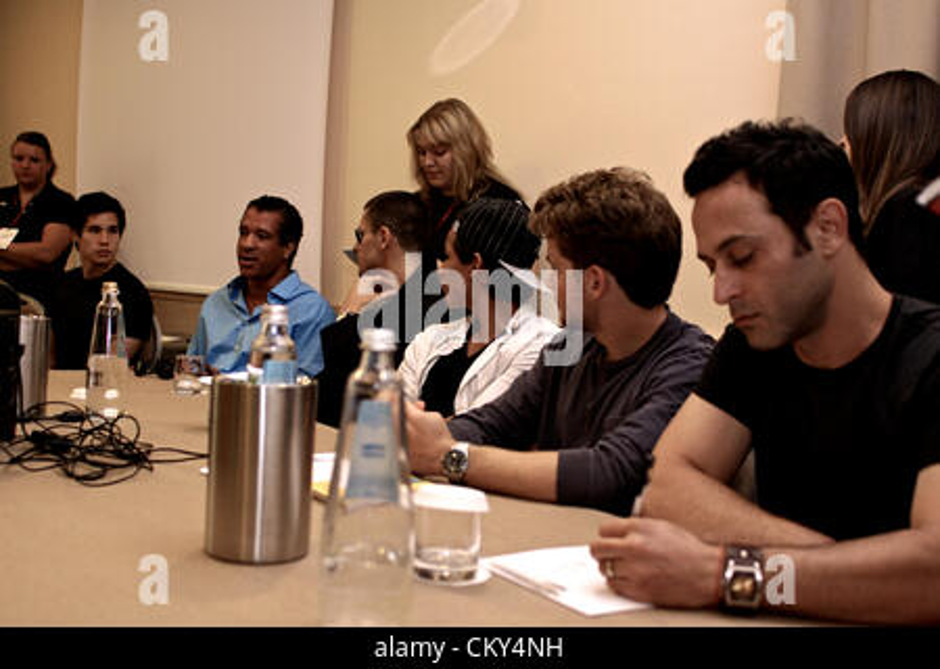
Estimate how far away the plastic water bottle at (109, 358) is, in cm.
222.7
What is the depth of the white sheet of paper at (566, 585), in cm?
105.8
